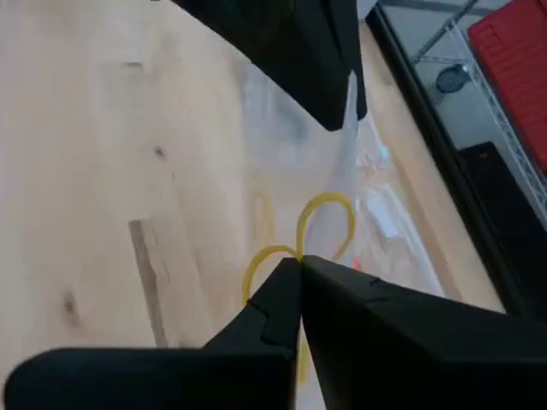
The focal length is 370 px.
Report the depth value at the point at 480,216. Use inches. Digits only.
16.7

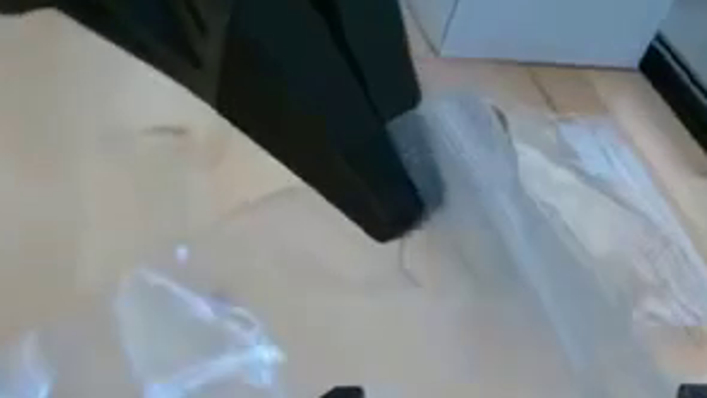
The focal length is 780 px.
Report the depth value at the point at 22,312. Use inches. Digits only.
10.9

